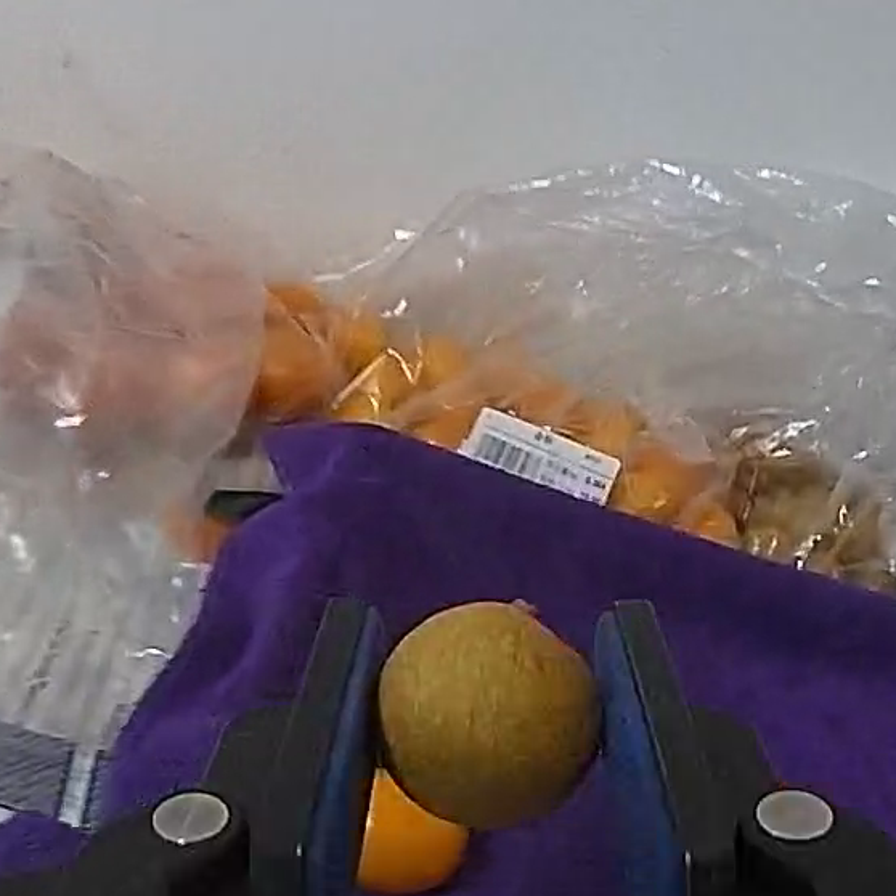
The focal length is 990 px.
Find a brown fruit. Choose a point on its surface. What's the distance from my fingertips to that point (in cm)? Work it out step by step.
Where the fingertips would meet: pixel (484, 635), depth ≈ 13.1 cm
Brown fruit: pixel (488, 718), depth ≈ 10.1 cm
Forward = object depth - fingertip depth = 10.1 - 13.1 = -3.0 cm
Right of the fingertips ≈ 0.0 cm
Down from the fingertips ≈ 0.1 cm
Distance = sqrt(forward^2 + right^2 + down^2) = sqrt((-3.0)^2 + 0.0^2 + 0.1^2) = 3.0 cm
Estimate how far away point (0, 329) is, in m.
0.285
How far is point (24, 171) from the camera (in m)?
0.310
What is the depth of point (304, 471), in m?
0.315
